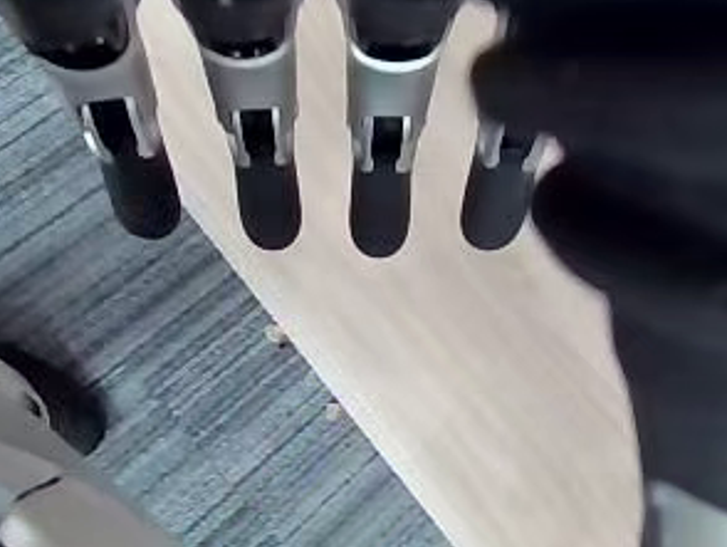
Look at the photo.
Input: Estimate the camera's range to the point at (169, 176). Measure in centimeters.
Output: Approximately 16.5 centimeters.
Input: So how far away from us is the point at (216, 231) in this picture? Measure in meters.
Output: Approximately 0.603 meters.
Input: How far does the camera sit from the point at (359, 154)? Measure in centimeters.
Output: Approximately 18.0 centimeters.
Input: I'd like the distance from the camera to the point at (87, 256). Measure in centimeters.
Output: Approximately 59.6 centimeters.
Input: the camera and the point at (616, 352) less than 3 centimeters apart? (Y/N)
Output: N.
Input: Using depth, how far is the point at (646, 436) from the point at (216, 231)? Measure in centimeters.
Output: Approximately 56.3 centimeters.
